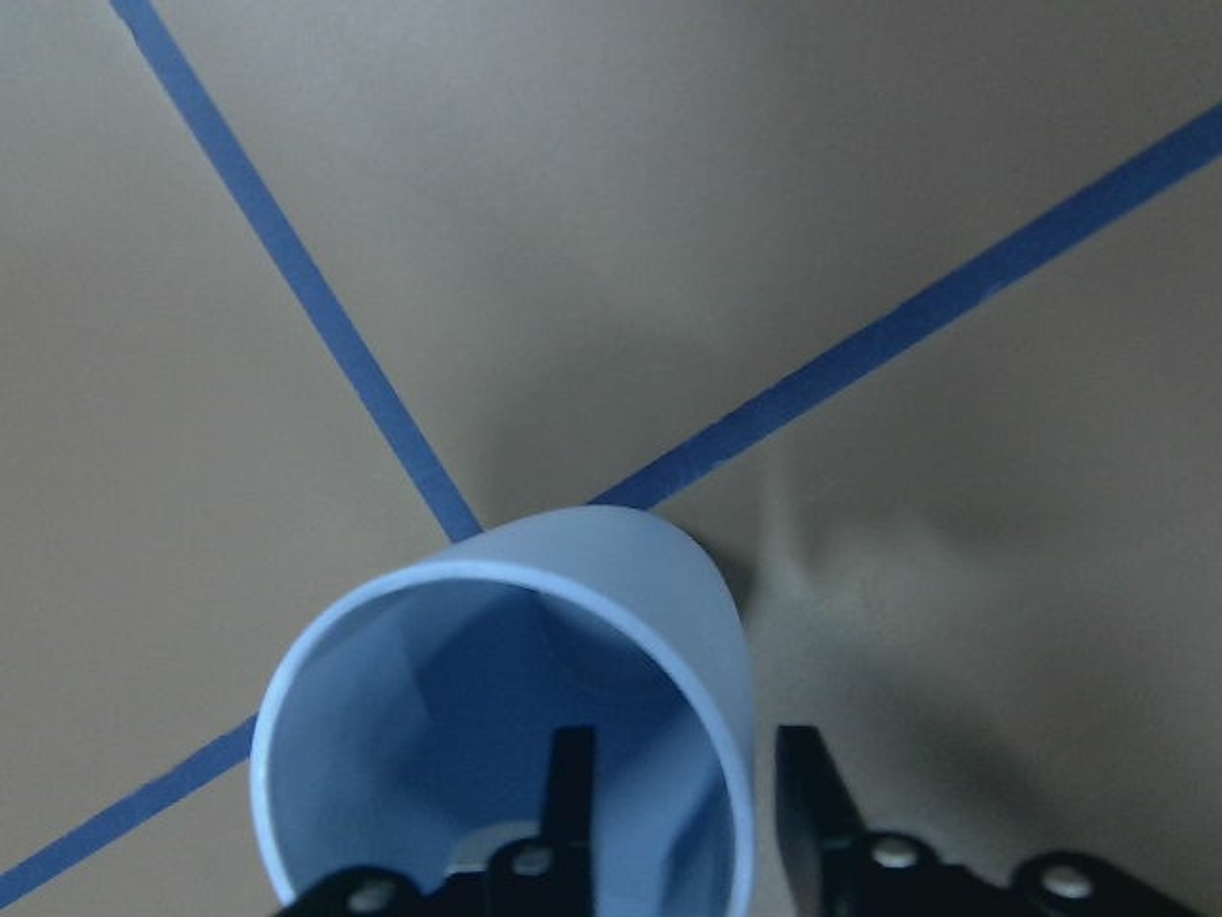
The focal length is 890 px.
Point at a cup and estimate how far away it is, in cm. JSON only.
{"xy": [505, 765], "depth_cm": 20.8}
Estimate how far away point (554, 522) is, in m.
0.186
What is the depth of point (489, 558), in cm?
15.1
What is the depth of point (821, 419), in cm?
22.2
